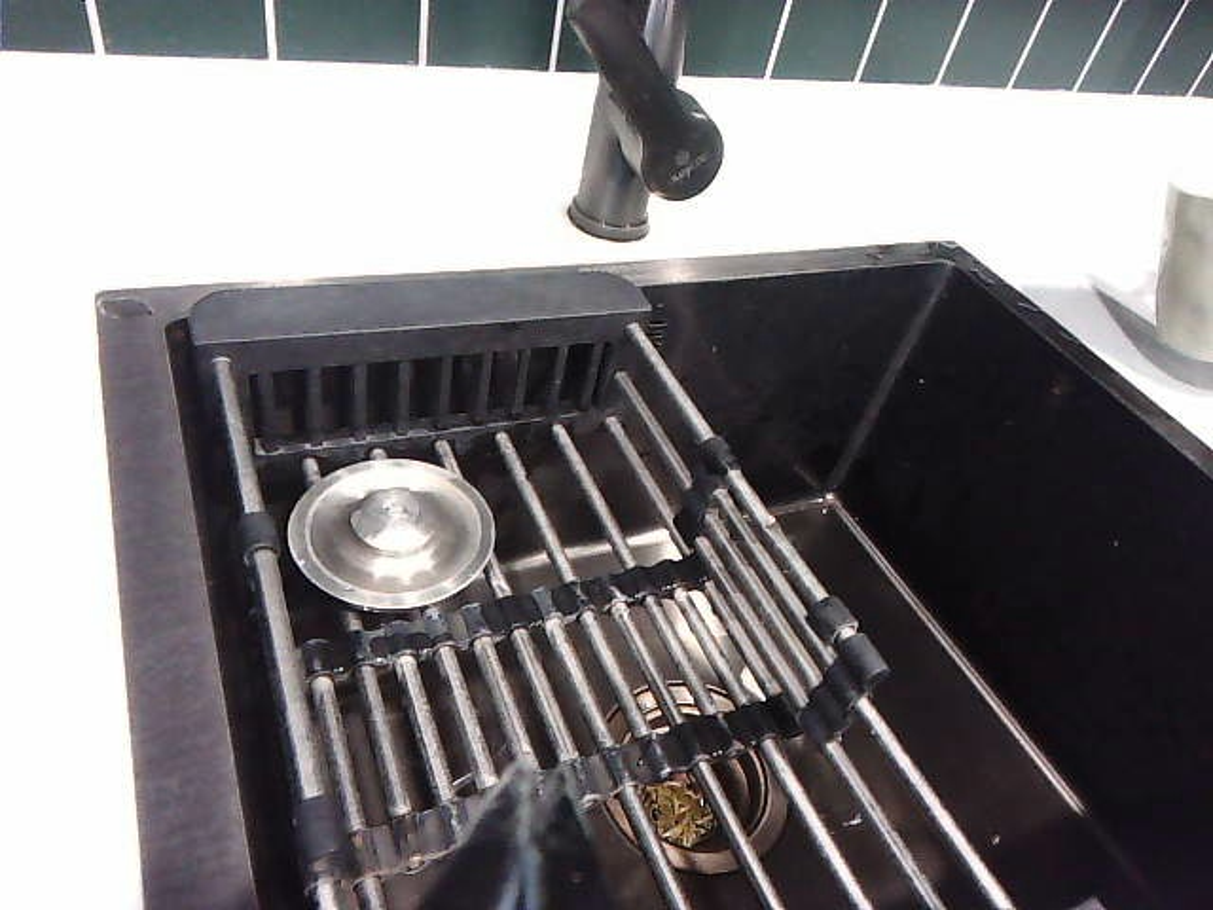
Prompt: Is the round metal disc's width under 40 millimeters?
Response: No.

